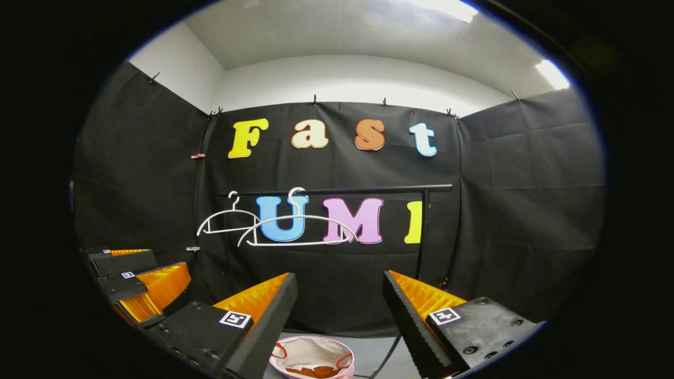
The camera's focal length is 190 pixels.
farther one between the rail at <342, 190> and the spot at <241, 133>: spot at <241, 133>
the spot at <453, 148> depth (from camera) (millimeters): 1100
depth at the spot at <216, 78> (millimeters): 1332
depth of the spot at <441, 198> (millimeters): 1026
